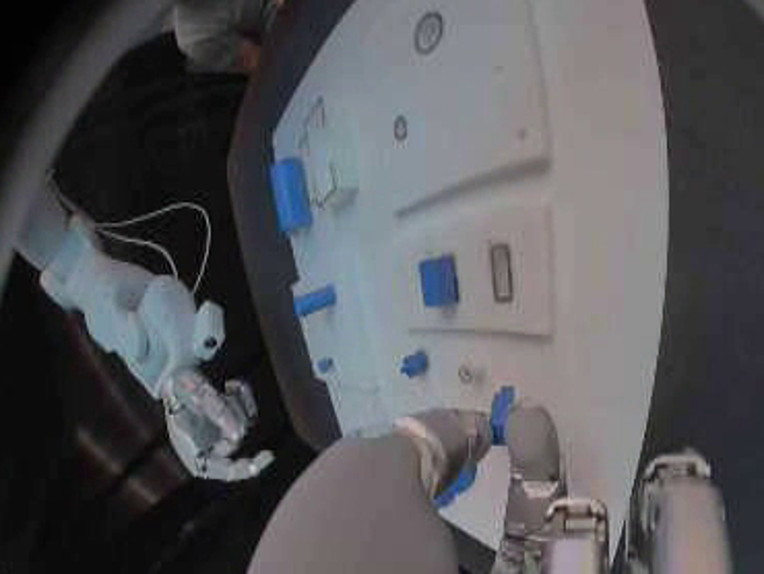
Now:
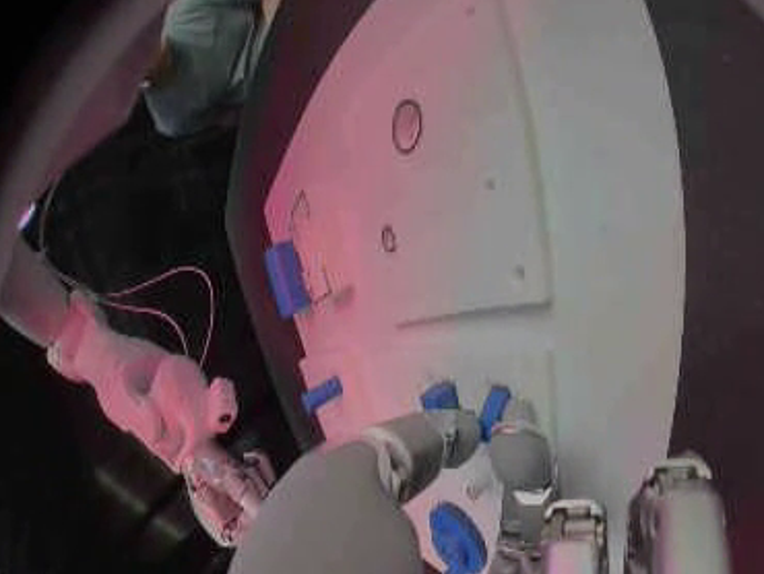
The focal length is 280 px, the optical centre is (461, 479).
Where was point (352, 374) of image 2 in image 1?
[346, 280]
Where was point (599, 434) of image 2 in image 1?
[595, 286]
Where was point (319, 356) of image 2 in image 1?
[312, 267]
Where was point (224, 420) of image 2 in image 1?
[209, 345]
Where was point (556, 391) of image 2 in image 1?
[552, 246]
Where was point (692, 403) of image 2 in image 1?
[684, 245]
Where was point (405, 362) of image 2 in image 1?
[403, 249]
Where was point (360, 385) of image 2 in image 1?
[353, 290]
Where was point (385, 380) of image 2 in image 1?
[379, 276]
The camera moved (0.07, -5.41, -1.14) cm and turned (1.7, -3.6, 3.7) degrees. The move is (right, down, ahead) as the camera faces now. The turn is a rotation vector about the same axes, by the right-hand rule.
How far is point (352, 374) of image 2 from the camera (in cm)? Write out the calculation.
Same point in image 1: (346, 280)
Lens distortion: too large to triangulate
Depth by eye ~ 24.0 cm
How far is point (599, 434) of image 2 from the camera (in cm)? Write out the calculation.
Same point in image 1: (595, 286)
Lens distortion: too large to triangulate
Depth by eye ~ 11.5 cm
